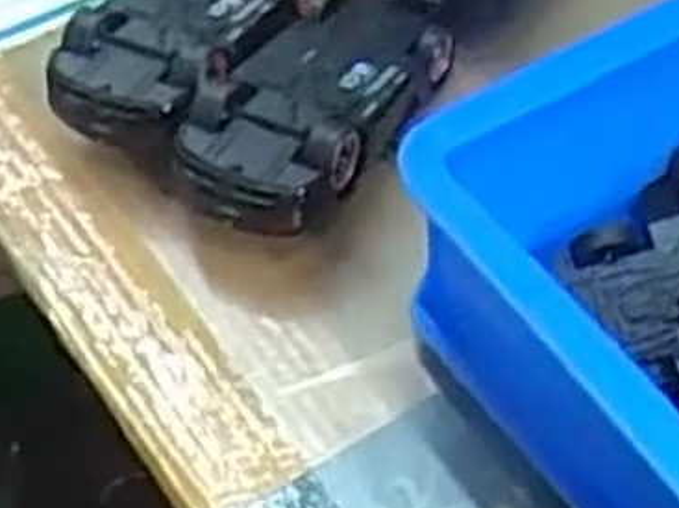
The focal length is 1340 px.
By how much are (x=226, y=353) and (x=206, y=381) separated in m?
0.014

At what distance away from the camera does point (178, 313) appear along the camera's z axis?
470 millimetres

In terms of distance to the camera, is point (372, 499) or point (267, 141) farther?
point (267, 141)

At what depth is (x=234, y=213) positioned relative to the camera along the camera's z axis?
0.458 m

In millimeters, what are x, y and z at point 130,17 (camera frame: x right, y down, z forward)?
(-80, -91, 516)

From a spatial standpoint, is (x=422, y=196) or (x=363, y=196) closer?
(x=422, y=196)

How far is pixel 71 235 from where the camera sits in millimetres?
486

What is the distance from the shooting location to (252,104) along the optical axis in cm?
47.5

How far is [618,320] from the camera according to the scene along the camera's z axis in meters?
0.426

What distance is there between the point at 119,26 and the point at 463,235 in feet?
0.620

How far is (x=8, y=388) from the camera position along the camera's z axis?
1199mm

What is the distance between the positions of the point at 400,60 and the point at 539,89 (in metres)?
0.104

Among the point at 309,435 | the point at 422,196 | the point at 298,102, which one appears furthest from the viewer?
the point at 298,102

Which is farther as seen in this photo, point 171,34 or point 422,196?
point 171,34

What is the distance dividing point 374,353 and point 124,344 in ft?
0.277

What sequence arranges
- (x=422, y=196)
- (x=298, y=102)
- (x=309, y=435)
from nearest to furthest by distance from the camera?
(x=422, y=196) < (x=309, y=435) < (x=298, y=102)

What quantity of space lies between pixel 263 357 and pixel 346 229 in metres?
0.065

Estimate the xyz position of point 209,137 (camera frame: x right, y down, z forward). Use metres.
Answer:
(-0.045, -0.040, 0.465)

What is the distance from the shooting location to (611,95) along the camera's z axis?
1.425 feet

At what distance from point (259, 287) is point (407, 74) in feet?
0.331

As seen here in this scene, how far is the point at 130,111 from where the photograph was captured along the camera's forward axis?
0.479 metres

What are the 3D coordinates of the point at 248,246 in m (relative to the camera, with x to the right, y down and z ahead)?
(-0.033, -0.003, 0.484)

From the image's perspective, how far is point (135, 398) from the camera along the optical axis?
0.442 meters
